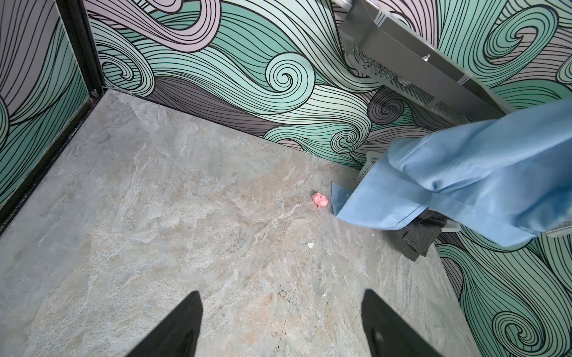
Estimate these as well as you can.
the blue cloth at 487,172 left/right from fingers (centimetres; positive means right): 29.9
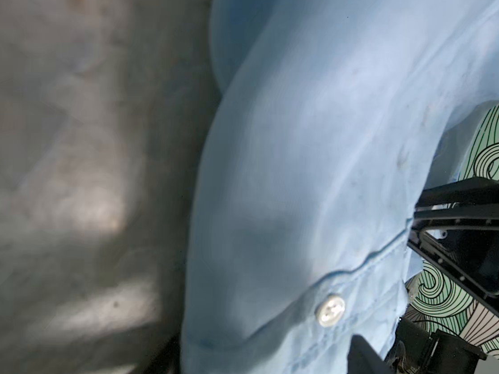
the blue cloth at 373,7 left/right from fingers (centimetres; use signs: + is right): 2.1
